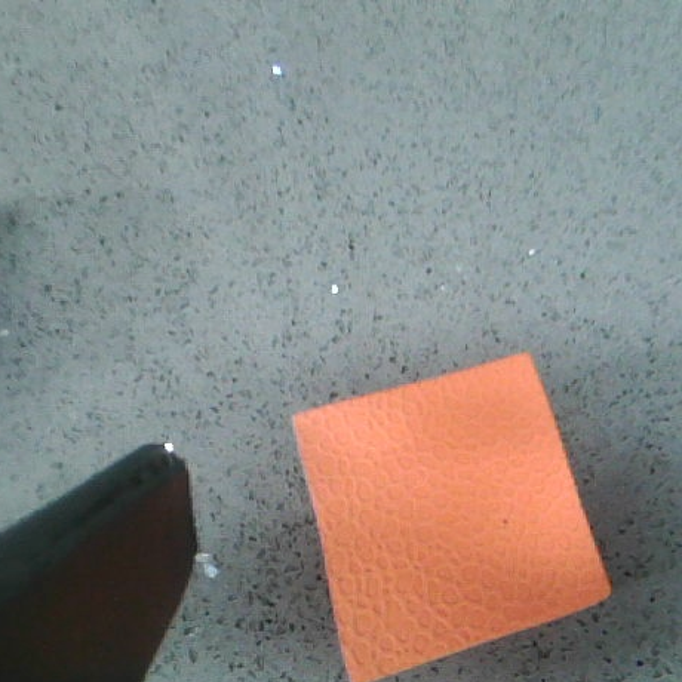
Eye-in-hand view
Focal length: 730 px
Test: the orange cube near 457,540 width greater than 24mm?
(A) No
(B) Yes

B

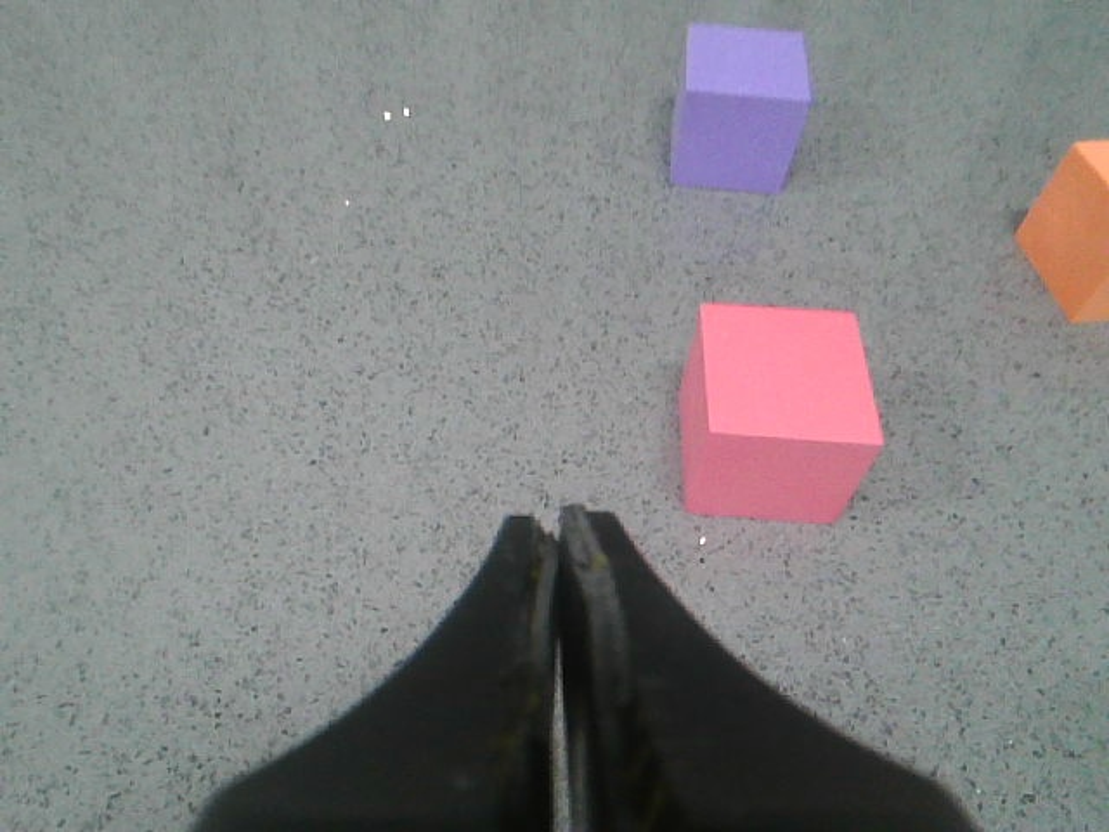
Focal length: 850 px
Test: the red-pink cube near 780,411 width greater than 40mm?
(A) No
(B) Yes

B

